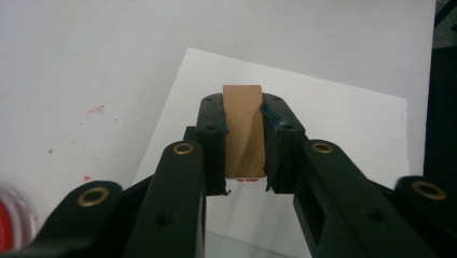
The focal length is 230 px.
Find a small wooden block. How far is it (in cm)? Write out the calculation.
Pixel: (245, 143)
Endpoints: (242, 84), (245, 178)
Size in the image = sqrt((245 - 242)^2 + (178 - 84)^2) = 94 px
True size: about 4.1 cm
Depth = focal length * true size / size in the image = 230 * 4.1 / 94 = 10.0 cm
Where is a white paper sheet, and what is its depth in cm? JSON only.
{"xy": [349, 115], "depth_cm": 14.0}
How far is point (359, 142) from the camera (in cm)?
13.5
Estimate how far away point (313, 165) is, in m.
0.070
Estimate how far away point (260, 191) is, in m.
0.129
